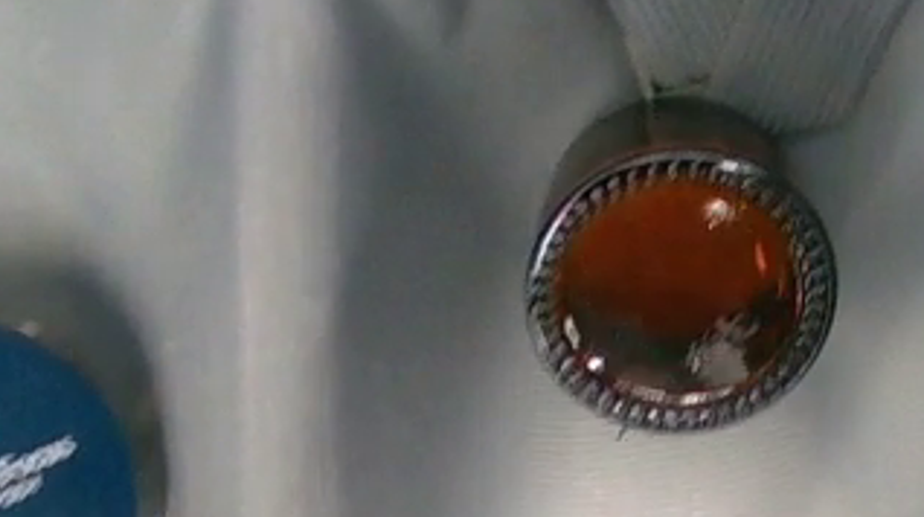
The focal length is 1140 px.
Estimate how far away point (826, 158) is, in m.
0.182
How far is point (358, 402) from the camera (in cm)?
19.2
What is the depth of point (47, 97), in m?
0.187
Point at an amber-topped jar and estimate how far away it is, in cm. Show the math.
Position in the image: (684, 265)
Opposite edges: (681, 100), (681, 428)
Span in the image = 428 − 100 = 328 px
Physical span ≈ 5.1 cm
Depth = focal length × physical span ÷ span in the image = 1140 × 5.1 ÷ 328 = 17.7 cm
